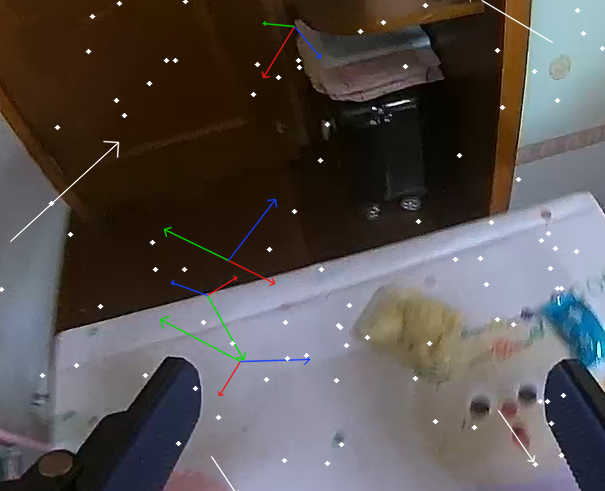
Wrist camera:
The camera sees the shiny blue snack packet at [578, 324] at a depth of 0.394 m.
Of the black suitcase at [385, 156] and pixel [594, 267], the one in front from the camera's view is pixel [594, 267].
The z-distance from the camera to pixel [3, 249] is 1.201 m.
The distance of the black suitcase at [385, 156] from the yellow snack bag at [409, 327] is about 0.822 m.
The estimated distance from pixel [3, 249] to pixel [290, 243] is 0.844 m.
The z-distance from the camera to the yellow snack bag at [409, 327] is 0.435 m.
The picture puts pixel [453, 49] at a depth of 0.917 m.
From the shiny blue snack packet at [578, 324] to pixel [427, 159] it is 0.894 m.
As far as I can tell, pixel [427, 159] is 1.234 m from the camera.
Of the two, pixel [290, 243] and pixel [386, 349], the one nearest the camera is pixel [386, 349].
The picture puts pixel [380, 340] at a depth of 0.445 m.
